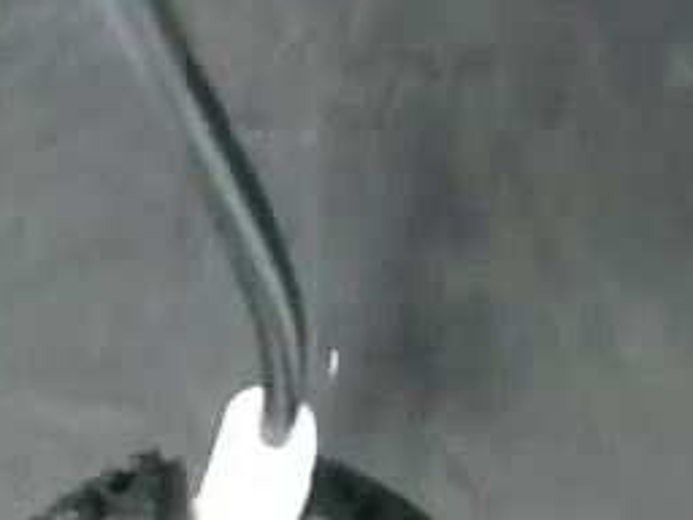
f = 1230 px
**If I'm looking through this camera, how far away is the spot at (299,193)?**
About 126 mm.

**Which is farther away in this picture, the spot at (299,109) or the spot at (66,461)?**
The spot at (66,461).

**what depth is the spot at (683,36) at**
About 111 mm.

